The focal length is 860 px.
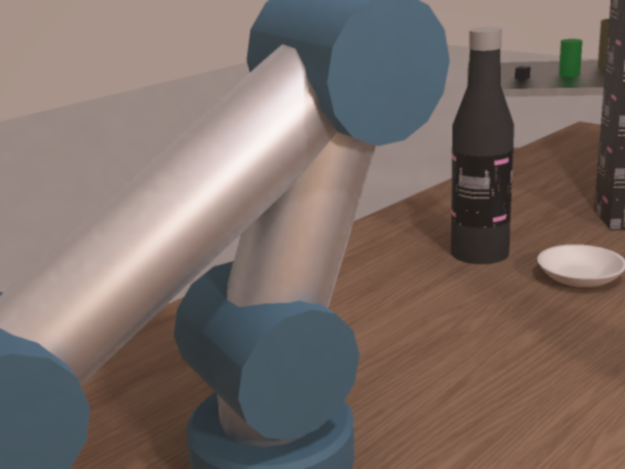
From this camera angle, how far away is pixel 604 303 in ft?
2.606

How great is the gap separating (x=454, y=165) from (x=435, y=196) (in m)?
0.212

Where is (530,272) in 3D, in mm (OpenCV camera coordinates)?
(216, 37, 863)

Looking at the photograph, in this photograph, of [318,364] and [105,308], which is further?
[318,364]

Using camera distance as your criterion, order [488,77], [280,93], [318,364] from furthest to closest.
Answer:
[488,77] > [318,364] > [280,93]

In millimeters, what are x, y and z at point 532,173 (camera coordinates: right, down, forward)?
(289, -80, 1142)

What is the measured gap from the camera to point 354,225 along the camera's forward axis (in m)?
1.003

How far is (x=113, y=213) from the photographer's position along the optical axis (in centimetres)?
46.6

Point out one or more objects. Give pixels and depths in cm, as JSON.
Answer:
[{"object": "bottle", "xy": [482, 157], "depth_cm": 84.2}, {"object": "bowl", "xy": [581, 265], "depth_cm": 86.2}]

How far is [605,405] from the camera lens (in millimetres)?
645

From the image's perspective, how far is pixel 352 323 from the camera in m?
0.780

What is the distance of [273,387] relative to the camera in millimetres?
520

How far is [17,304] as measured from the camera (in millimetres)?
448

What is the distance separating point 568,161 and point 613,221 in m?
0.249

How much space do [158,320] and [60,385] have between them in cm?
36.9

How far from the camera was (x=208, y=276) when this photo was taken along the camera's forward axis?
1.893 feet

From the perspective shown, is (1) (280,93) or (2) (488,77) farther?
(2) (488,77)

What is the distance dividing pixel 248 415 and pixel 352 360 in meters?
0.077
